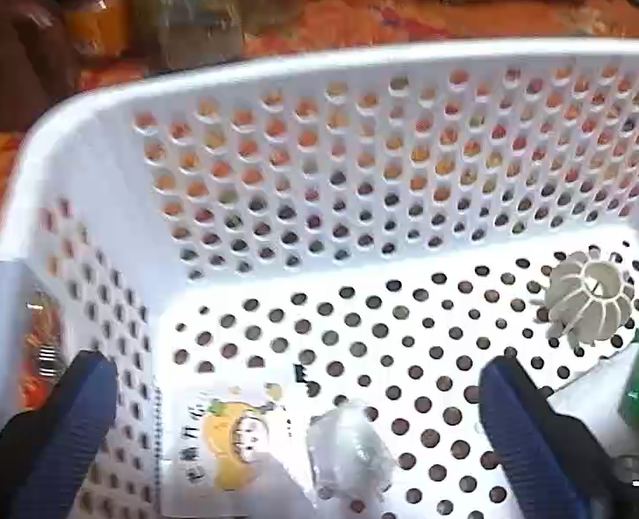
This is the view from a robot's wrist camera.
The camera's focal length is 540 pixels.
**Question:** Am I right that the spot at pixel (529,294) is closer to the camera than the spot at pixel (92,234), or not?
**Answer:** No.

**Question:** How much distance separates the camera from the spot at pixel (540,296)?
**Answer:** Its depth is about 25.0 cm.

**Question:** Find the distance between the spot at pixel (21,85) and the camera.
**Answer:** That's 31.4 cm.

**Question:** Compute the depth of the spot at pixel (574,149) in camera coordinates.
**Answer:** Roughly 22.5 cm from the viewpoint.

